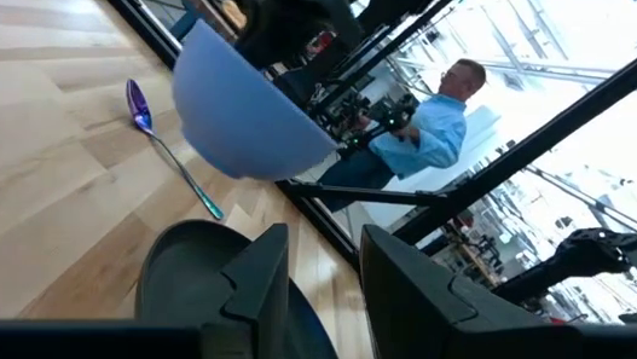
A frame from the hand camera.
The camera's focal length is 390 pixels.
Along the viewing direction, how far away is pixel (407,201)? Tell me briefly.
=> Seen from the camera, pixel (407,201) lies at a depth of 0.799 meters.
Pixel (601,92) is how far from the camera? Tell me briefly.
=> Pixel (601,92) has a depth from the camera of 0.692 meters.
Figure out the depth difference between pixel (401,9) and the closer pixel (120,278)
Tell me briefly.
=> Along the optical axis, pixel (401,9) is offset behind pixel (120,278) by 0.086 meters.
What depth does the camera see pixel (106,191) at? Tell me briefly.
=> From the viewpoint of this photo, pixel (106,191) is 0.348 meters away.
